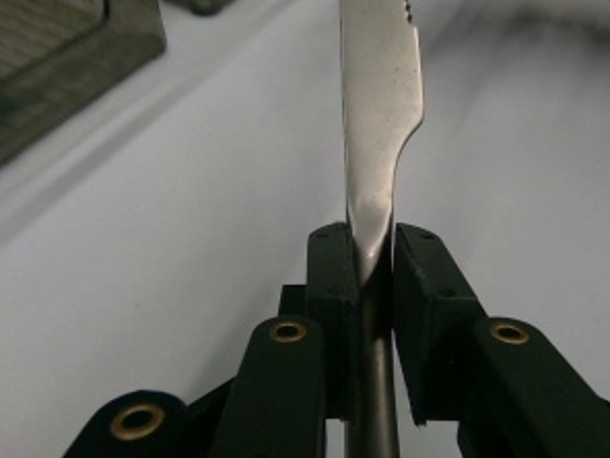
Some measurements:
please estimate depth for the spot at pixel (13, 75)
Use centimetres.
17.9 cm
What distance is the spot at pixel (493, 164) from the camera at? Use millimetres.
208 mm
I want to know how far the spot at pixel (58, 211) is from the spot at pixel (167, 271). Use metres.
0.054 m
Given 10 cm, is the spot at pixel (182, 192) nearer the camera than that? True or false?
false
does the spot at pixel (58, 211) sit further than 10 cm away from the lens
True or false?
true
